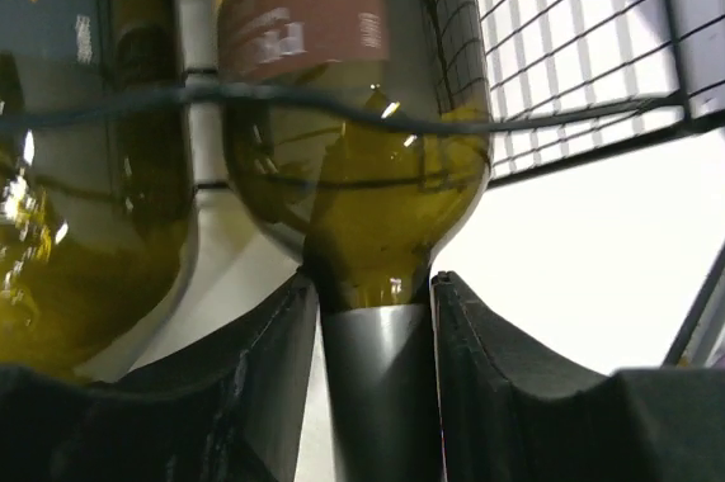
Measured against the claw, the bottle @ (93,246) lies left.
